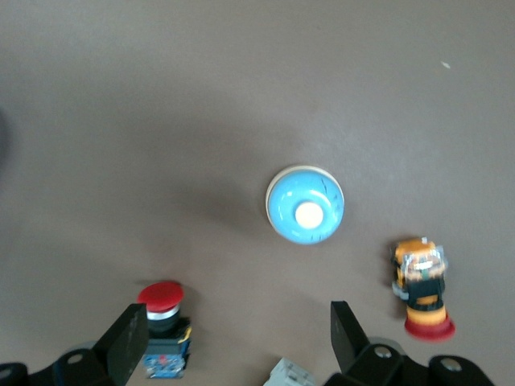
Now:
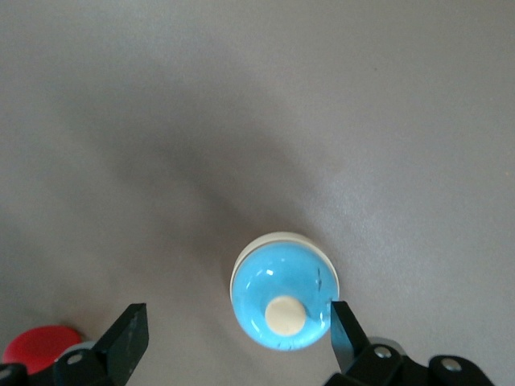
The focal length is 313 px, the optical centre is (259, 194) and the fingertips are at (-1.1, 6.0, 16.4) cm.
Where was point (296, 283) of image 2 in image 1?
[310, 193]
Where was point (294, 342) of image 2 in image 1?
[321, 231]
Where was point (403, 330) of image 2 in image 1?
[397, 208]
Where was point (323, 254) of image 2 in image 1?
[323, 171]
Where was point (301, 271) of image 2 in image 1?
[310, 185]
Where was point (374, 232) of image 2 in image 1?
[355, 144]
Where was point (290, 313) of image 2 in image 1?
[312, 212]
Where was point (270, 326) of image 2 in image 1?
[302, 225]
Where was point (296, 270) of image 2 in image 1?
[307, 185]
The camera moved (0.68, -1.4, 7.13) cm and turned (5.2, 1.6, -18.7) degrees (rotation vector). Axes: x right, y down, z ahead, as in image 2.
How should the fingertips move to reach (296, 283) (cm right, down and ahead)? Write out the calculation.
Match in image 1: (310, 193)
Lens distortion: small
Without the rotation = (310, 193) rotated by (-5.2, -1.6, 18.7) degrees = (295, 236)
Disparity in y = 236 - 283 = -47 px
Pixels from centre = 236 - 194 = 42 px
Depth = (focal length × move down - pixels from centre × move ahead) / disparity = (313 × (-1.4) - 42 × 7.13) / (-47) = (-438.2 - 299.46) / (-47) = -737.66 / (-47) = 15.7 cm
Right of the camera = (x - centre x) × depth / focal length = (296 - 259) × 15.7 / 313 = 1.9 cm
Down from the camera = (y - centre y) × depth / focal length = (283 - 194) × 15.7 / 313 = 4.5 cm
Offset = (right, down, depth) - fingertips = (1.9, 4.5, 15.7) - (-1.1, 6.0, 16.4) = (3.0, -1.5, -0.7) cm
If I closed now, would that point be between the fingertips? maybe
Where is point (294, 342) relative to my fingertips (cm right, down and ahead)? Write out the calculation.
Match in image 1: (321, 231)
Lens distortion: small
Without the rotation = (321, 231) rotated by (-5.2, -1.6, 18.7) degrees = (293, 276)
Disparity in y = 276 - 342 = -66 px
Pixels from centre = 276 - 194 = 82 px
Depth = (focal length × move down - pixels from centre × move ahead) / disparity = (313 × (-1.4) - 82 × 7.13) / (-66) = (-438.2 - 584.66) / (-66) = -1022.86 / (-66) = 15.5 cm
Right of the camera = (x - centre x) × depth / focal length = (294 - 259) × 15.5 / 313 = 1.7 cm
Down from the camera = (y - centre y) × depth / focal length = (342 - 194) × 15.5 / 313 = 7.3 cm
Offset = (right, down, depth) - fingertips = (1.7, 7.3, 15.5) - (-1.1, 6.0, 16.4) = (2.8, 1.3, -0.9) cm
If I closed now, would that point be between the fingertips? maybe
